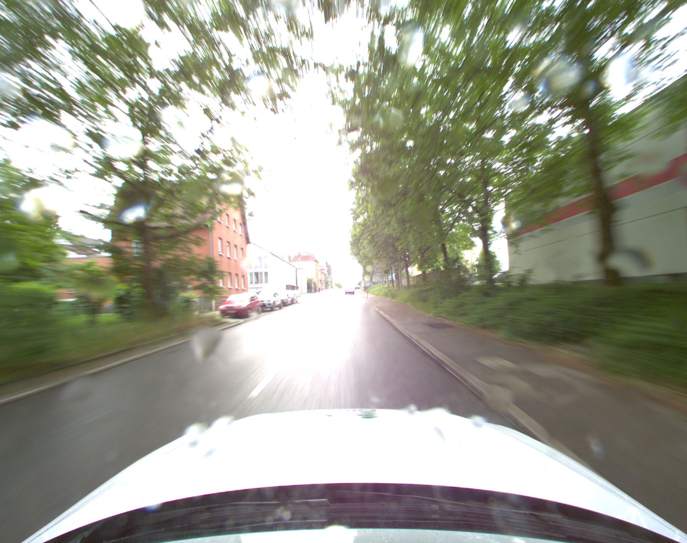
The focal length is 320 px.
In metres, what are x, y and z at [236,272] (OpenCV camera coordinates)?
(-11.10, 0.18, 33.68)

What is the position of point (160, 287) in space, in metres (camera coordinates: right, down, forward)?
(-7.05, 0.64, 12.44)

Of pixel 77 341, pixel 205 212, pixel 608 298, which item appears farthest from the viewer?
pixel 205 212

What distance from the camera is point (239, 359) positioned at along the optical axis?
711cm

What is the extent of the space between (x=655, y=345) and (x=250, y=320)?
47.0 ft

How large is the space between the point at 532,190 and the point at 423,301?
12932mm

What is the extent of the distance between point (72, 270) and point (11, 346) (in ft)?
46.9

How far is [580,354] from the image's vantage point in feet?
18.5

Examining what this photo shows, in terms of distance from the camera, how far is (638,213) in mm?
14699

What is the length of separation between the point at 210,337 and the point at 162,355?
268cm

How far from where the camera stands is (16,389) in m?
4.83

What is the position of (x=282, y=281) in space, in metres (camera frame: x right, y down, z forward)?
(-12.65, 2.11, 66.97)

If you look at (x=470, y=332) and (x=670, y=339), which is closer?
(x=670, y=339)

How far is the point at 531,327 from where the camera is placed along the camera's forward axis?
7.29m

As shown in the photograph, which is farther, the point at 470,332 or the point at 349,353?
the point at 470,332

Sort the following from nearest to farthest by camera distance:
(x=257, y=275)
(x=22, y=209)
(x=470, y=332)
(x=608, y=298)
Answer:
(x=608, y=298) → (x=470, y=332) → (x=22, y=209) → (x=257, y=275)

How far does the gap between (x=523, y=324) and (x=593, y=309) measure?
1.38 m

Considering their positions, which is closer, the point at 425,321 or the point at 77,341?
the point at 77,341

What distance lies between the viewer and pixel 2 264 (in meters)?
15.9

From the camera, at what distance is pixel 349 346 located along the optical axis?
8.41 m

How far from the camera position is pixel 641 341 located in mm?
4637

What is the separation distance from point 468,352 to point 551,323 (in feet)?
6.23

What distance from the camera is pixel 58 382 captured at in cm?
522
